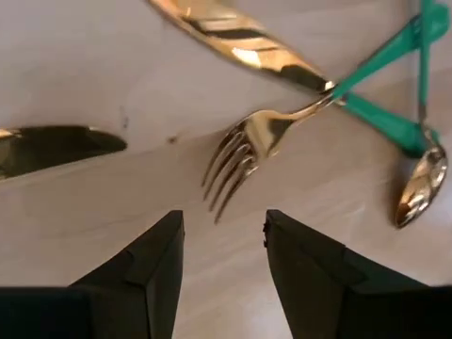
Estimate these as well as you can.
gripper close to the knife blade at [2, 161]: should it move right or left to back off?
right
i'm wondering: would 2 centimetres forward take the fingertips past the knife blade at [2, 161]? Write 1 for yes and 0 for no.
1
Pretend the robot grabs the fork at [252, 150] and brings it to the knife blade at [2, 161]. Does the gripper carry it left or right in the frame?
left
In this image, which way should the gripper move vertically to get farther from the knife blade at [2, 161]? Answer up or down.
down
